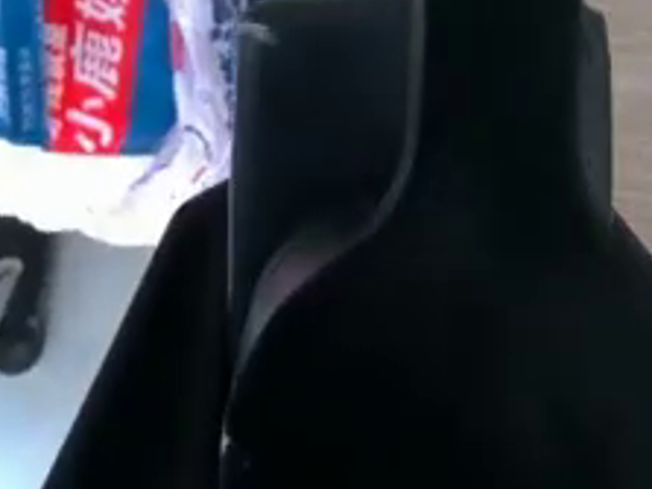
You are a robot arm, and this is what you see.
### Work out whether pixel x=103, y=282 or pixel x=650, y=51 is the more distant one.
Pixel x=103, y=282 is the more distant one.

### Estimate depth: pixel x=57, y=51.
Maybe 49.9 centimetres.

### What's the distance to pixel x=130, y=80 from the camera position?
About 52.0 centimetres from the camera.

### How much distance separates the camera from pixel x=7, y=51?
It's 48.5 centimetres away.

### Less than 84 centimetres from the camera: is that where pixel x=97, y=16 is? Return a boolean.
true

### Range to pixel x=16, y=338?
It's roughly 217.7 centimetres from the lens.

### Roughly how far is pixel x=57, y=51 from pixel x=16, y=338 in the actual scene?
They're about 180.2 centimetres apart.

